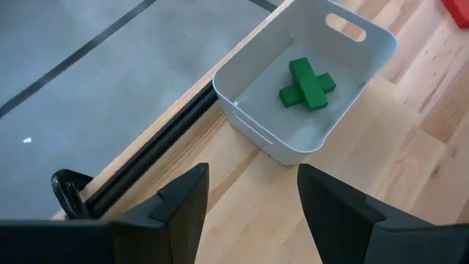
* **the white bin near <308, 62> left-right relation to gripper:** right
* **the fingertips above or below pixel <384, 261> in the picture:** above
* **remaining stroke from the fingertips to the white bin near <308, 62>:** 24.2 cm
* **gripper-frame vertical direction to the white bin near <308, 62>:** up
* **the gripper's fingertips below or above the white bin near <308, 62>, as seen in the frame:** below
